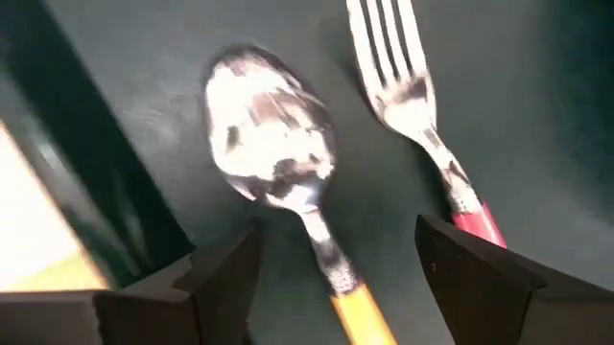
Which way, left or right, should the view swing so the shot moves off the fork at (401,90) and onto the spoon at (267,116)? left
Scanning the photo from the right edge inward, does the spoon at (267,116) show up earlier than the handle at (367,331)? no
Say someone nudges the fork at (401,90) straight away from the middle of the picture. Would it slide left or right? right
